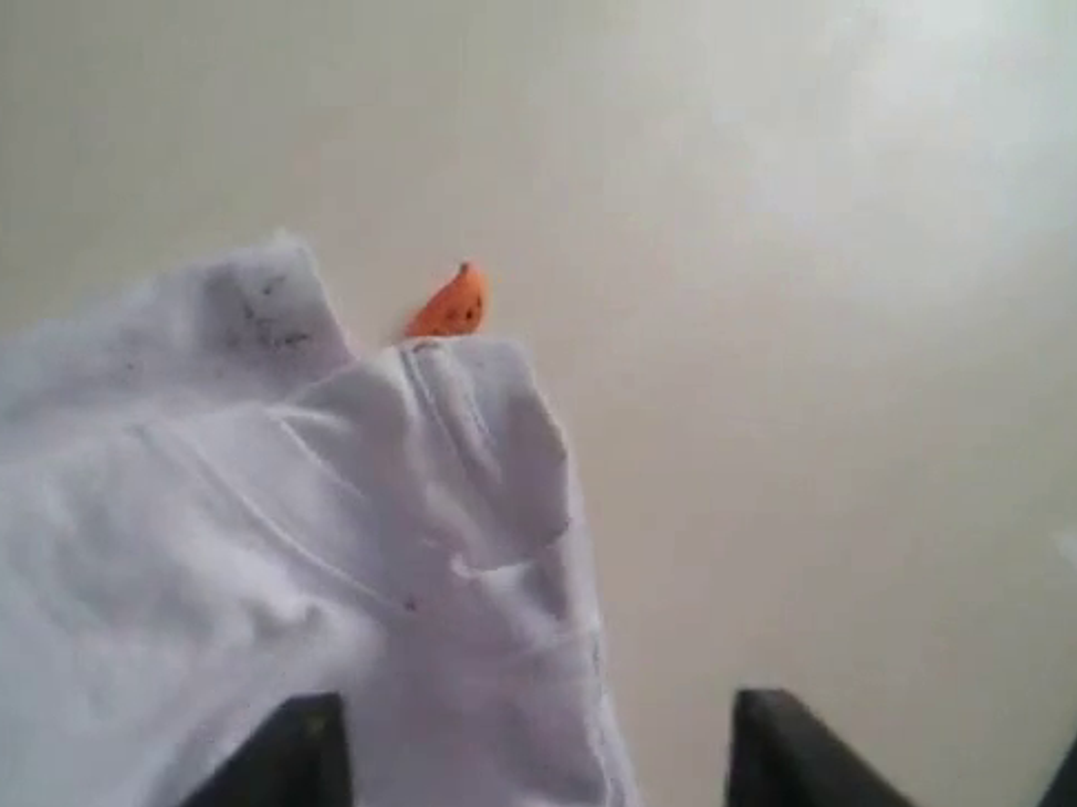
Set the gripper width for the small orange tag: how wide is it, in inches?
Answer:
0.6
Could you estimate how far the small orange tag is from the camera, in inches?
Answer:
11.5
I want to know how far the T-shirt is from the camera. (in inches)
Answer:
9.3
